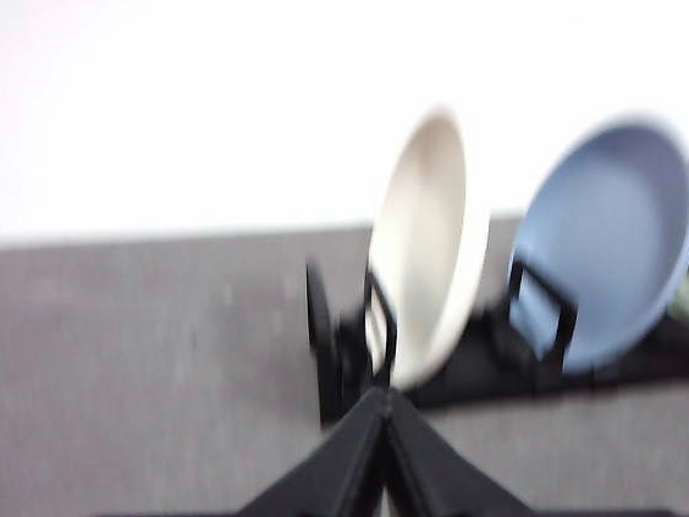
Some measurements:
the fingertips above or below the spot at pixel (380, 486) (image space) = above
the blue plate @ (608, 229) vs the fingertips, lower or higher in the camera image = higher
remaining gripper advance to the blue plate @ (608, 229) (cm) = 34.1
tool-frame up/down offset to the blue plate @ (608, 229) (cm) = down: 3.9
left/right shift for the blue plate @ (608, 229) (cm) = right: 18.4
